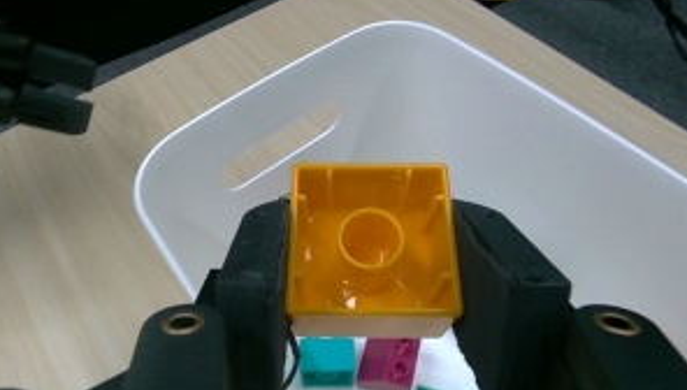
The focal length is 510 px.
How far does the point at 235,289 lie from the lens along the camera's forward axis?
0.233 ft

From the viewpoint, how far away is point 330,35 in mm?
504

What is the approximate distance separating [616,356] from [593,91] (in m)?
0.449

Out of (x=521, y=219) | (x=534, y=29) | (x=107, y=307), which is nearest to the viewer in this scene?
(x=521, y=219)

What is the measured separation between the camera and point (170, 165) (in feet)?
0.767

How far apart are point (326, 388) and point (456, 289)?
0.776 ft

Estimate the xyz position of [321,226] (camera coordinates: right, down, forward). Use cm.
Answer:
(-0.5, 0.7, 10.5)

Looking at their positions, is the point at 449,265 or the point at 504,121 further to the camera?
the point at 504,121

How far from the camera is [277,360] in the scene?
0.076 m

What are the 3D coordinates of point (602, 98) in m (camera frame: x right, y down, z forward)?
(0.226, -0.084, 0.450)

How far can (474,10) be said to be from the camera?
526 mm

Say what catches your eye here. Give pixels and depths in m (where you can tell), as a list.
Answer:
- orange brick (372,242): 0.105 m
- slot handle (281,145)

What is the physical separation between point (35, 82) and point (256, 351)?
0.354 meters

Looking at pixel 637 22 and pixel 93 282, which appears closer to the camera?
pixel 93 282

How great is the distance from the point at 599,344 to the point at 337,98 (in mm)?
244

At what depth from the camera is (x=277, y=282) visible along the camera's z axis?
7.5 cm

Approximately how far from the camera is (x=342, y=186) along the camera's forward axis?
0.339 ft

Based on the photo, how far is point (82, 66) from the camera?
343mm
